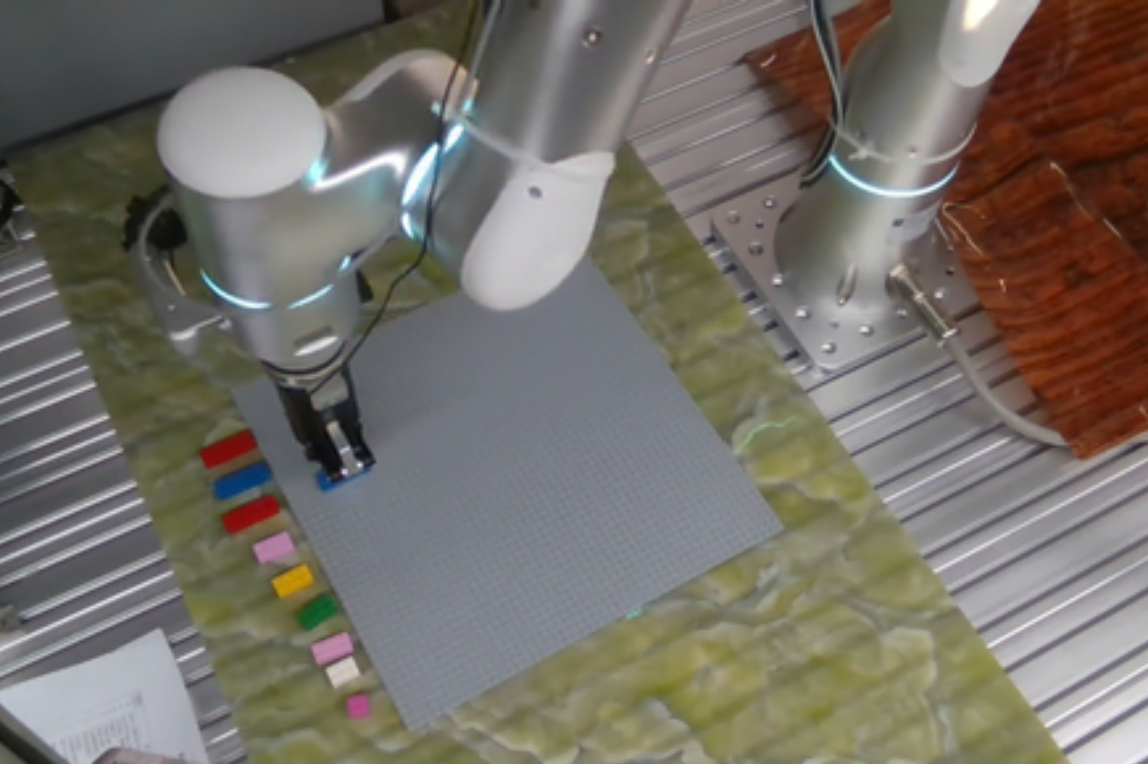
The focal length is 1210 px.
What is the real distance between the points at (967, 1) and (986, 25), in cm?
3.2
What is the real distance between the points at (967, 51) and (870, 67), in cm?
9.2
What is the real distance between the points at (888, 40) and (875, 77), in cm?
3.5
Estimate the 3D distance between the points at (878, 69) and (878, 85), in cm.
1.3
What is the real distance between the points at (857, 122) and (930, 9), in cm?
14.5
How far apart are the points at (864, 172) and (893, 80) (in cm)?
10.4
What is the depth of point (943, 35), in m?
0.917
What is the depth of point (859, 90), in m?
1.019
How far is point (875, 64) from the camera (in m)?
0.991
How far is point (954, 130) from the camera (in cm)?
102.3
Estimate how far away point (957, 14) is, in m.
0.890
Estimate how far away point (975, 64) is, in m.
0.951
